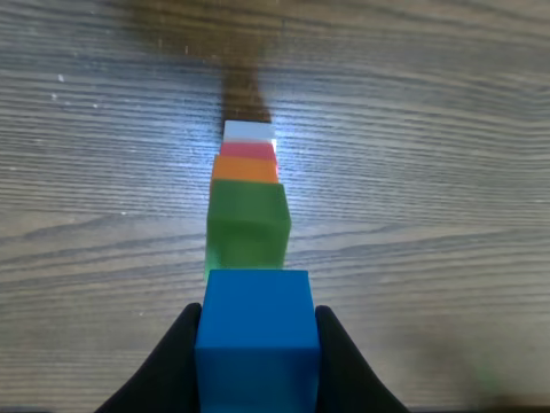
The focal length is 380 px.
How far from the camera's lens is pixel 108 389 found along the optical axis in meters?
0.30

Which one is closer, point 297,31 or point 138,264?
point 297,31

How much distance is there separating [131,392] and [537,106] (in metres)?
0.25

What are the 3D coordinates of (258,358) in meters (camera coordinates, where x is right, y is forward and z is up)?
(-0.003, 0.073, -0.030)

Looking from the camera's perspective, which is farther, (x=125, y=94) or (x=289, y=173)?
(x=289, y=173)

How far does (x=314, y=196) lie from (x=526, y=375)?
27.2 centimetres

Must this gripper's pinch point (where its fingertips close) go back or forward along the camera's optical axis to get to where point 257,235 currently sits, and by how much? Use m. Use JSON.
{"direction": "forward", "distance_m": 0.022}

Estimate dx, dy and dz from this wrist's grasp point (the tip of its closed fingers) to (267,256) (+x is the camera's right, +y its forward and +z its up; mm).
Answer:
(2, 25, 15)

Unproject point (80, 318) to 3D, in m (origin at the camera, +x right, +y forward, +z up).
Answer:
(-0.139, 0.259, -0.080)

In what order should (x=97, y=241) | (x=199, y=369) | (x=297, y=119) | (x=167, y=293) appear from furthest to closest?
(x=167, y=293)
(x=97, y=241)
(x=297, y=119)
(x=199, y=369)

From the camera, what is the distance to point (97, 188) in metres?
0.21

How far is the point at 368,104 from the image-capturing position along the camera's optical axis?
0.675ft

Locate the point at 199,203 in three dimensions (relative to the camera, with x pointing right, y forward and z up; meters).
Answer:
(-0.045, 0.224, 0.002)

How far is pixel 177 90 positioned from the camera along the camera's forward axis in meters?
0.19

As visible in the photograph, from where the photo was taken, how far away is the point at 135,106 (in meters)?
0.19

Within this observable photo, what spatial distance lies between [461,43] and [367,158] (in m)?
0.07

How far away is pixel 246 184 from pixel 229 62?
84mm

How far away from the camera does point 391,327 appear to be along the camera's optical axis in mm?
290

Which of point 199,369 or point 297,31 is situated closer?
point 199,369

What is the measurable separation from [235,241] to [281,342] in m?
0.05

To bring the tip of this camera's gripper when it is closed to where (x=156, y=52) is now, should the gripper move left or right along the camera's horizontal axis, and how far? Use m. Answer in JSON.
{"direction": "left", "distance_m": 0.054}

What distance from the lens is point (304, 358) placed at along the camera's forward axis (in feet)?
0.24

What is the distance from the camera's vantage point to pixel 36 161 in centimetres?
20.2

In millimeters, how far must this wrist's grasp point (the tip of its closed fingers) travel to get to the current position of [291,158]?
132

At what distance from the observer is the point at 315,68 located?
0.636 ft

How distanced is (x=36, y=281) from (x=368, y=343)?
24.6 centimetres

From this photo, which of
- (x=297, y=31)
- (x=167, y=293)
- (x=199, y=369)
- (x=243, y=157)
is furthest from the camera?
(x=167, y=293)
